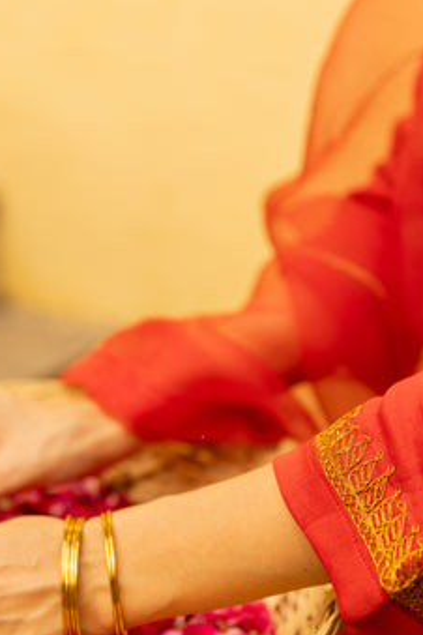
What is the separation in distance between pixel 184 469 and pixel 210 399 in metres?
0.06

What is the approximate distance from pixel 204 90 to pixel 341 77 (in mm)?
479

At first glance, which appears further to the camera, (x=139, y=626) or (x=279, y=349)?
(x=279, y=349)

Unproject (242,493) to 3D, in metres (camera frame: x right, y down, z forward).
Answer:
(0.02, 0.09, 0.49)

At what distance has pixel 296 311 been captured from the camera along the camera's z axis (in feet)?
2.44

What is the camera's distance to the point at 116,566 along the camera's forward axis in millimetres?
482

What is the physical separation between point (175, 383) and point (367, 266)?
0.19 m

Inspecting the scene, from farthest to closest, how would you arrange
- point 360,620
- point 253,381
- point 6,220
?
point 6,220 → point 253,381 → point 360,620

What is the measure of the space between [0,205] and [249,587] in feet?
3.23

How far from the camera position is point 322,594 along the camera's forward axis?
1.79ft

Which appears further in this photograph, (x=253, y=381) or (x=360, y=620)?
(x=253, y=381)

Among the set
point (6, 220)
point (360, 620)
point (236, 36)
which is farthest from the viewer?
point (6, 220)

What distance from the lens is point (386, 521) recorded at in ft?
1.48

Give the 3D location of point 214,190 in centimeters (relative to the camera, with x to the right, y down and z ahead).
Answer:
(0, -17, 125)

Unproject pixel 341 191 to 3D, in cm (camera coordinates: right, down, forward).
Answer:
(11, -10, 76)

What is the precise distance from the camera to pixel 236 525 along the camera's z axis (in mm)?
480

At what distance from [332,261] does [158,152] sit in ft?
1.85

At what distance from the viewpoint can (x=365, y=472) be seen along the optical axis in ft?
1.51

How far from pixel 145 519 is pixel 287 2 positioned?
0.81 metres

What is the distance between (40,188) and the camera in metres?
1.34

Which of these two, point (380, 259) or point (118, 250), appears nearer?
point (380, 259)

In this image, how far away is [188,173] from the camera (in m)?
1.25

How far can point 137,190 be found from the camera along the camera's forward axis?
129 cm
